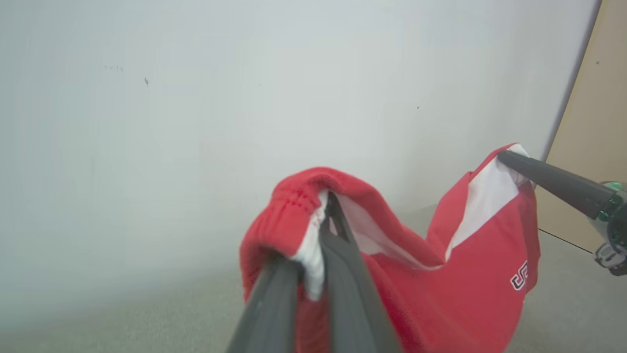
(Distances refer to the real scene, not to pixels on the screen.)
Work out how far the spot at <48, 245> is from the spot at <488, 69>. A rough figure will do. 106 cm.
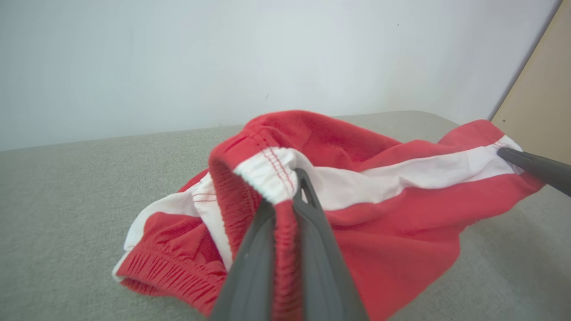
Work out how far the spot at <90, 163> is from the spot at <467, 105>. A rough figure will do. 129 cm.
